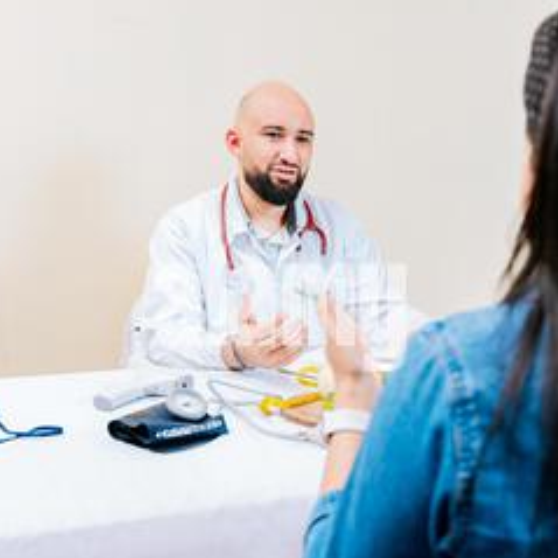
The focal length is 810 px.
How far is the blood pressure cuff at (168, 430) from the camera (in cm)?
140.2
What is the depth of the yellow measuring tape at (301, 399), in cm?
155.3
